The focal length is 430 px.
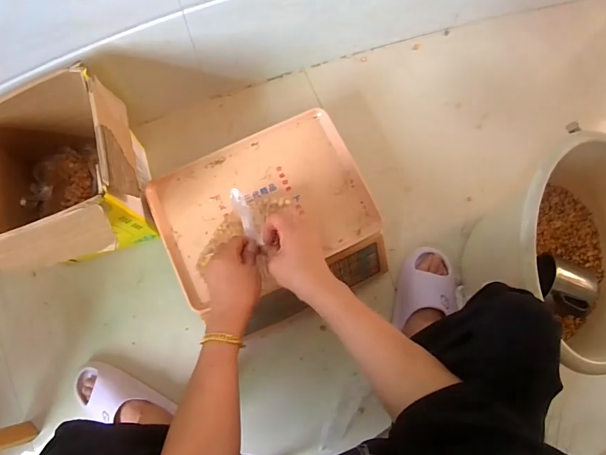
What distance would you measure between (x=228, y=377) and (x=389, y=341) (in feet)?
0.570

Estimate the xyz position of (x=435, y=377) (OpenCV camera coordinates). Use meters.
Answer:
(0.131, 0.144, 0.385)

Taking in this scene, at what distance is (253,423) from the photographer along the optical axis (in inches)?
29.30

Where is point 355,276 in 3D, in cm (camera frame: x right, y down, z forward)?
(10.3, 9.4, 83.0)

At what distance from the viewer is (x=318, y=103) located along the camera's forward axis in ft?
2.778

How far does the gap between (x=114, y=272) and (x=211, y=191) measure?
0.261 metres

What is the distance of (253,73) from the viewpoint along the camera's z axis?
78.7 cm

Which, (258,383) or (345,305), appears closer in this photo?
(345,305)

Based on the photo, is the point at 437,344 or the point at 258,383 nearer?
the point at 437,344

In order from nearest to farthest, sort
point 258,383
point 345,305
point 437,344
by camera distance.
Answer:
point 437,344
point 345,305
point 258,383

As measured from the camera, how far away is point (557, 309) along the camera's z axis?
0.613m

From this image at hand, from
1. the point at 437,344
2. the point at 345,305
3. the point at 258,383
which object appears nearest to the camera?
the point at 437,344

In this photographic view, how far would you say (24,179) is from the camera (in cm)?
64.8

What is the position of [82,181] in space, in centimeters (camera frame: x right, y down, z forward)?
(-38.6, -7.7, 68.5)

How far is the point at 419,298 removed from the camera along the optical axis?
0.733 m

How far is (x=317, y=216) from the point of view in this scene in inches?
27.37

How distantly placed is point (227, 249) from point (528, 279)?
1.290ft

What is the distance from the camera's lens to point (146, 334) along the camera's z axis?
75.4 centimetres

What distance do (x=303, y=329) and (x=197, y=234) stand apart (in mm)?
245

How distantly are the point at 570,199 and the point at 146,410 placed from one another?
83.2 cm

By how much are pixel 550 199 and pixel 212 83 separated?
2.232ft

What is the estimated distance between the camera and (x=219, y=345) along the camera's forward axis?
1.508 feet
